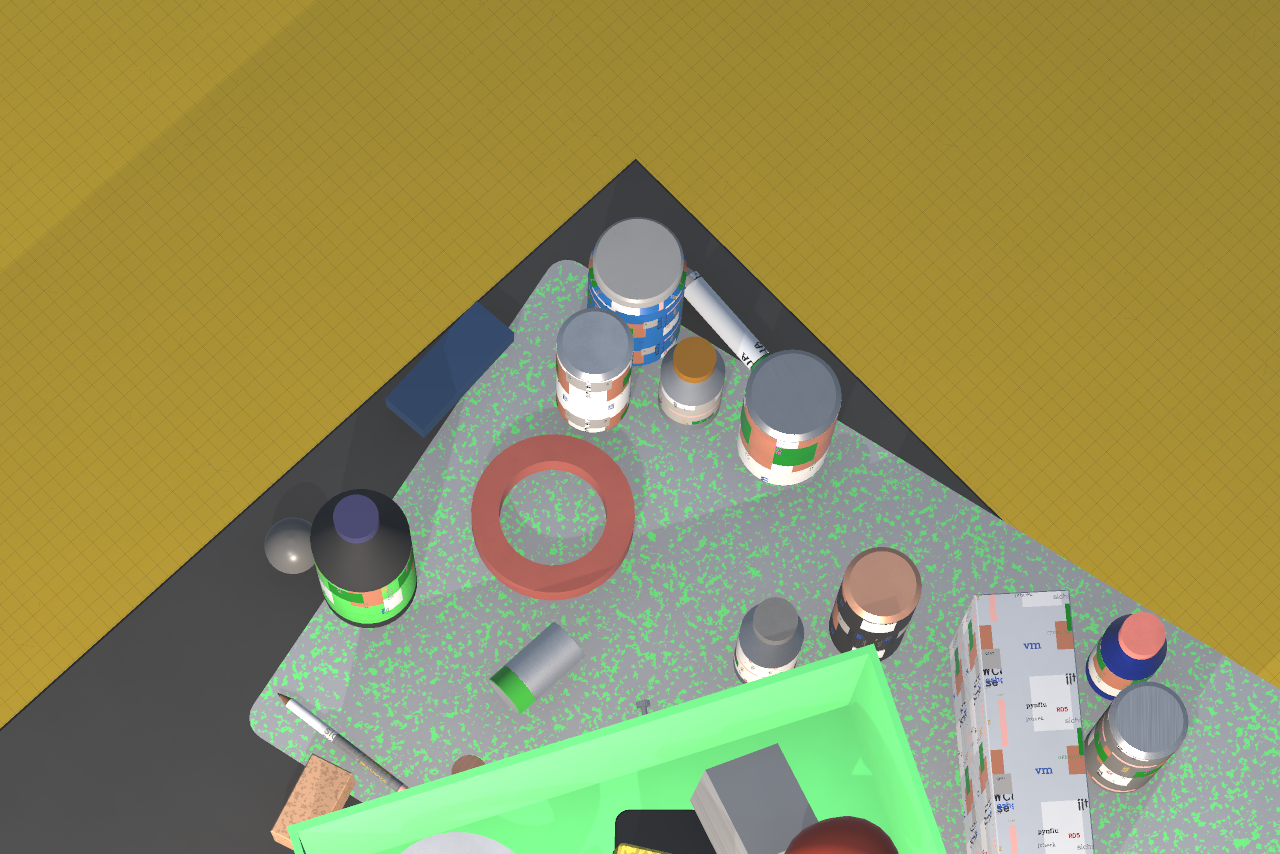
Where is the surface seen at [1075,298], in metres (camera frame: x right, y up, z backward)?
(0.417, 0.123, -3.404)

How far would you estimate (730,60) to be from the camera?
136.35 inches

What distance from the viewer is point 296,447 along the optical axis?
3345 millimetres

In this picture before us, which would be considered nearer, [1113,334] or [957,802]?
[957,802]

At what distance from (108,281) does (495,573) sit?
3.298 ft

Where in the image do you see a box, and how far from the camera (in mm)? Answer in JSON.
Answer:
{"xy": [313, 796], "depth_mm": 2422}

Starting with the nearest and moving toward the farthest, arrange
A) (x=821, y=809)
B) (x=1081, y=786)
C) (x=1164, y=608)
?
(x=1081, y=786) → (x=821, y=809) → (x=1164, y=608)

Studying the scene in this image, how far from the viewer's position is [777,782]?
7.790 feet

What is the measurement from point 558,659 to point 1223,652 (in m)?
1.041

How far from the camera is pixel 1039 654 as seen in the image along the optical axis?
2.339 meters

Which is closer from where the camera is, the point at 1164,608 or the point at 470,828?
the point at 470,828

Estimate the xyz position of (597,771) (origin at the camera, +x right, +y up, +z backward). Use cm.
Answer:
(-2.9, -23.5, -242.3)

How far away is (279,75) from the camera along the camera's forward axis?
3448 millimetres

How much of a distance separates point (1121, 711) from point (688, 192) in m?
1.177

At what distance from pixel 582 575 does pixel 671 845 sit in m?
0.209

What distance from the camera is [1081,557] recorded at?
3.334m

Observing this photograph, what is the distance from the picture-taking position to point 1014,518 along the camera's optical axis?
131.59 inches

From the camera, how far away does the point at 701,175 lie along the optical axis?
343.0 centimetres

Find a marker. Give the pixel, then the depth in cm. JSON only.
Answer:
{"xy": [723, 320], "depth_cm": 254.7}
